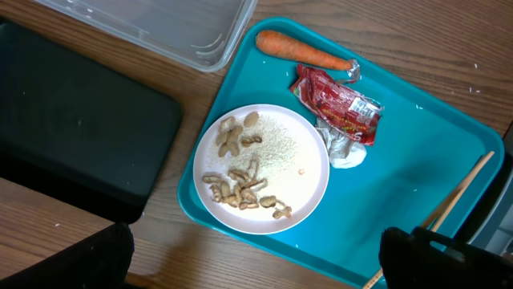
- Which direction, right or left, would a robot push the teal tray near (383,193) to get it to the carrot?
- Left.
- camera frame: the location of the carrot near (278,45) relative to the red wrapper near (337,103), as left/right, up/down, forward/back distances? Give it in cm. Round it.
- Left: 8 cm, then up: 7 cm, then back: 3 cm.
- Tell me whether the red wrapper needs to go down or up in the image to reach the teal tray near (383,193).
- Down.
